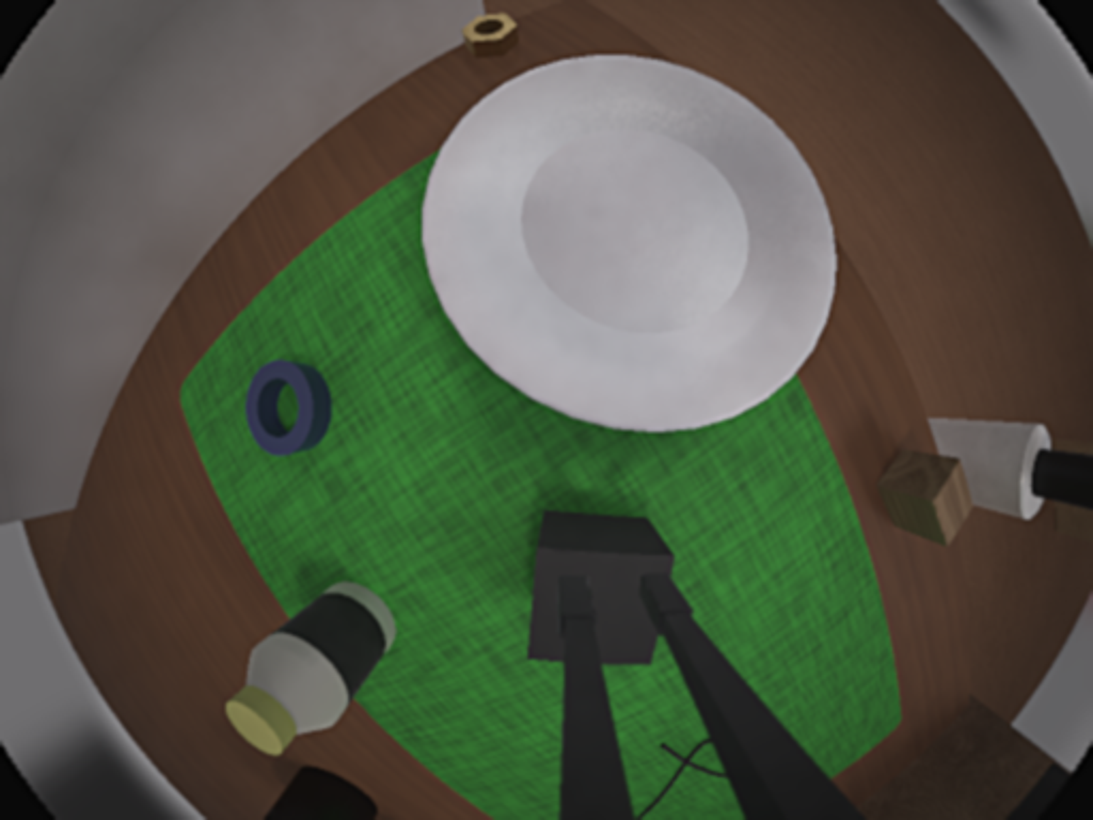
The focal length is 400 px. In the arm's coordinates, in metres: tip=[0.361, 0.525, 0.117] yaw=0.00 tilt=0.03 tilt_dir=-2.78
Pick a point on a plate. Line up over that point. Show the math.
Plate: at (630, 244)
Spot straight below the gripper: (606, 556)
Error right in the picture ≈ 0.017 m
Error up in the picture ≈ 0.137 m
Picture right, in the arm's axes = (cos(yaw), sin(yaw)) = (cos(0.00), sin(0.00)) = (1.000, 0.000)
Picture up, in the arm's axes = (-sin(yaw), cos(yaw)) = (0.000, 1.000)
Move = error right × picture right + error up × picture up = 0.017 × (1.000, 0.000) + 0.137 × (0.000, 1.000) = (0.017, 0.137) m
New position = tip + move = (0.361, 0.525) + (0.017, 0.137) = (0.378, 0.662) m
Distance to move = √(0.017² + 0.137²) = 0.138 m
Lined up before the move (within 0.02 m)? 0.138 ≥ 0.02, so no
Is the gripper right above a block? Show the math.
Block: at (611, 575)
Spot straight below the gripper: (606, 556)
Error right in the picture ≈ 0.003 m
Error up in the picture ≈ -0.008 m
Picture right, in the arm's axes = (cos(yaw), sin(yaw)) = (cos(0.00), sin(0.00)) = (1.000, 0.000)
Picture up, in the arm's axes = (-sin(yaw), cos(yaw)) = (0.000, 1.000)
Move = error right × picture right + error up × picture up = 0.003 × (1.000, 0.000) + (-0.008) × (0.000, 1.000) = (0.003, -0.008) m
New position = tip + move = (0.361, 0.525) + (0.003, -0.008) = (0.364, 0.517) m
Distance to move = √(0.003² + (-0.008)²) = 0.009 m
Lined up (within 0.02 m)? 0.009 < 0.02, so yes
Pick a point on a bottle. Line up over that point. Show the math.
Bottle: at (312, 667)
Spot straight below the gripper: (606, 556)
Error right in the picture ≈ -0.120 m
Error up in the picture ≈ -0.057 m
Picture right, in the arm's axes = (cos(yaw), sin(yaw)) = (cos(0.00), sin(0.00)) = (1.000, 0.000)
Picture up, in the arm's axes = (-sin(yaw), cos(yaw)) = (0.000, 1.000)
Move = error right × picture right + error up × picture up = -0.120 × (1.000, 0.000) + (-0.057) × (0.000, 1.000) = (-0.120, -0.057) m
New position = tip + move = (0.361, 0.525) + (-0.120, -0.057) = (0.241, 0.468) m
Distance to move = √((-0.120)² + (-0.057)²) = 0.133 m
Lined up before the move (within 0.02 m)? 0.133 ≥ 0.02, so no
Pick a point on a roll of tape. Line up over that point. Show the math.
Roll of tape: at (267, 406)
Spot straight below the gripper: (606, 556)
Error right in the picture ≈ -0.185 m
Error up in the picture ≈ 0.053 m
Picture right, in the arm's axes = (cos(yaw), sin(yaw)) = (cos(0.00), sin(0.00)) = (1.000, 0.000)
Picture up, in the arm's axes = (-sin(yaw), cos(yaw)) = (0.000, 1.000)
Move = error right × picture right + error up × picture up = -0.185 × (1.000, 0.000) + 0.053 × (0.000, 1.000) = (-0.185, 0.053) m
New position = tip + move = (0.361, 0.525) + (-0.185, 0.053) = (0.176, 0.578) m
Distance to move = √((-0.185)² + 0.053²) = 0.192 m
Lined up before the move (within 0.02 m)? 0.192 ≥ 0.02, so no
